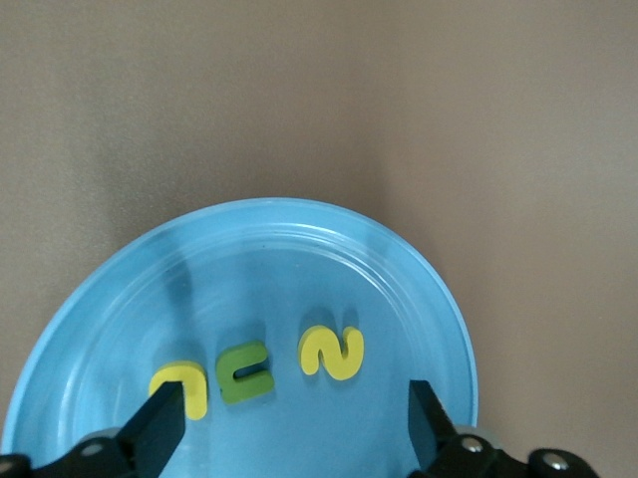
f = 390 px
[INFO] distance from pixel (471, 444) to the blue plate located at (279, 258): 106 millimeters
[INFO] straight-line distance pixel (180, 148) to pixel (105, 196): 38 millimeters
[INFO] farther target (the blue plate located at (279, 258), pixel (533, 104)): Pixel (533, 104)
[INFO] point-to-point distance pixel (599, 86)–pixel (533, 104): 56 millimeters
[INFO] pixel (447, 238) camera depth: 214 millimeters
